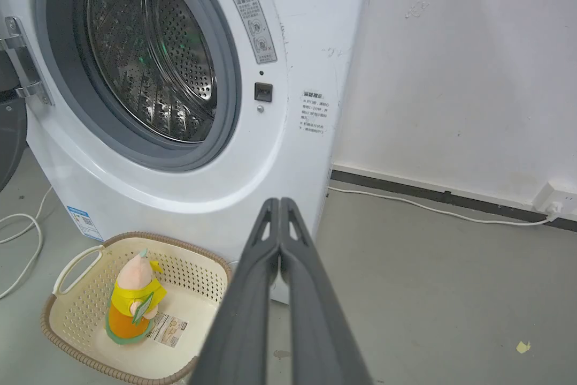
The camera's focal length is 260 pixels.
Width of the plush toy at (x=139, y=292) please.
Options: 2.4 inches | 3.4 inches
3.4 inches
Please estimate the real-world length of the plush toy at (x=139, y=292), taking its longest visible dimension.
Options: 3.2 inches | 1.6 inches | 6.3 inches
6.3 inches
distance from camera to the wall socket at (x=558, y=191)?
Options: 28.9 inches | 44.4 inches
28.9 inches
